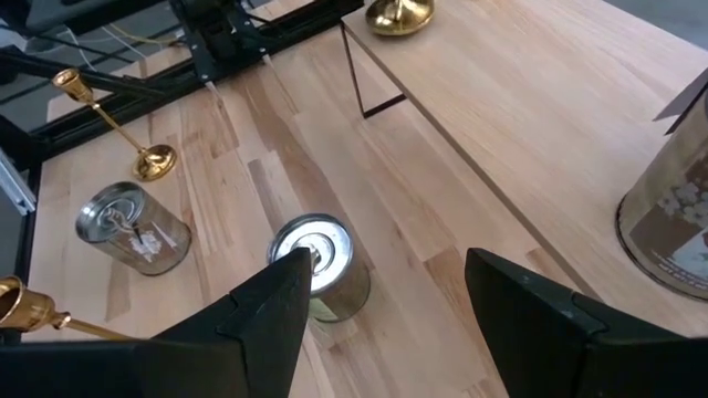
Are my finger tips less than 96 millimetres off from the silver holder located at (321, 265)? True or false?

false

